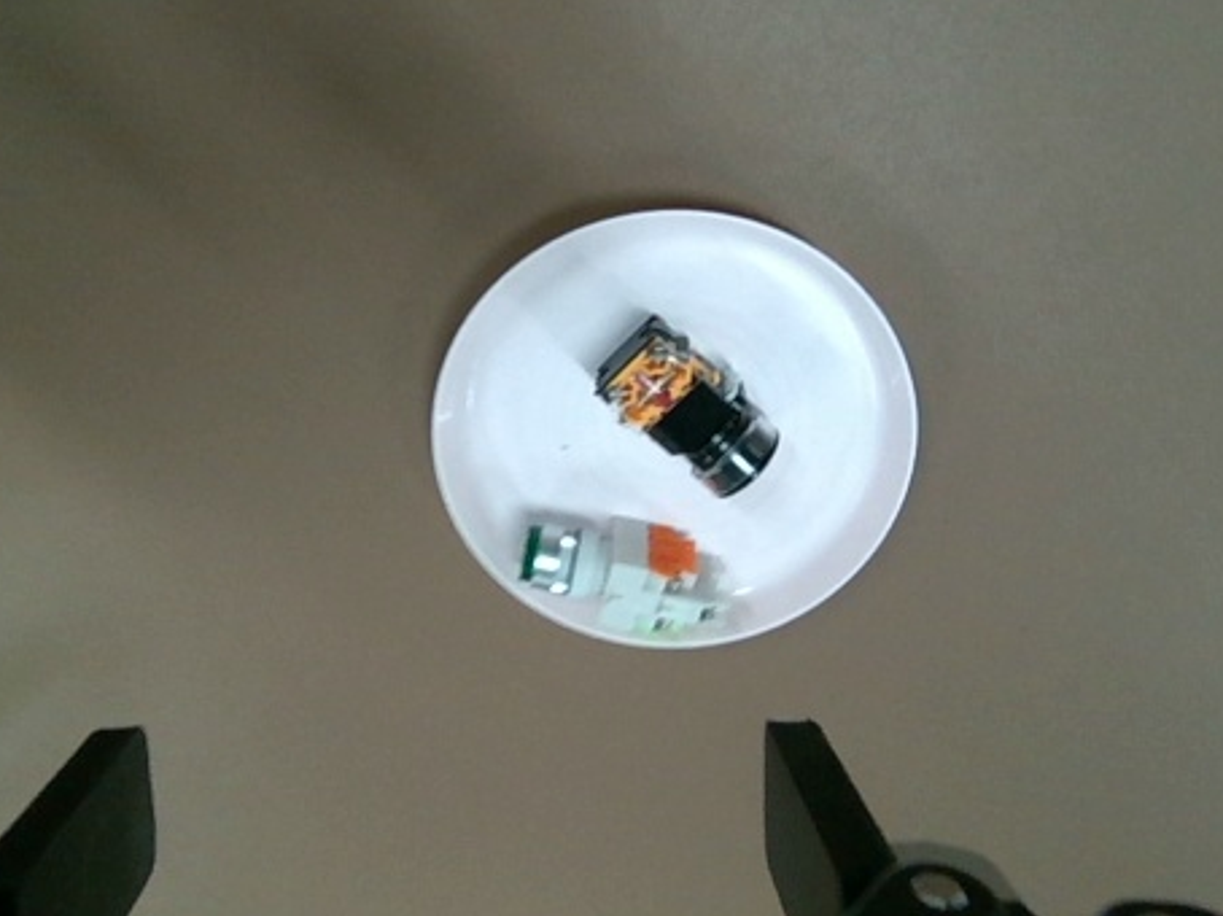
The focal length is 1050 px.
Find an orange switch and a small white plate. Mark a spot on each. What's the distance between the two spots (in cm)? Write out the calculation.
Orange switch: pixel (682, 402), depth ≈ 38.0 cm
Small white plate: pixel (817, 359), depth ≈ 39.7 cm
Gap across the image ≈ 5.6 cm
Depth gap = 39.7 - 38.0 = 1.7 cm
Distance = √(gap across the image² + depth gap²) = √(5.6² + 1.7²) = 5.9 cm
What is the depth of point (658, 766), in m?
0.477
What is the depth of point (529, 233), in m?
0.396
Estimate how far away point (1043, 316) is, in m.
0.388
